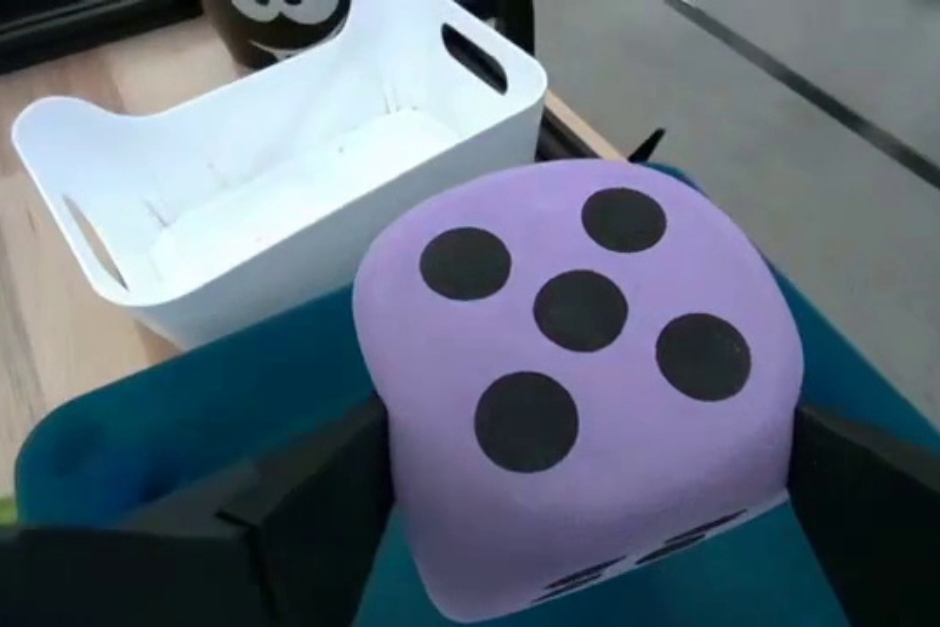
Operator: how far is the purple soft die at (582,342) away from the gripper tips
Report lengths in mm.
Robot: Approx. 21 mm
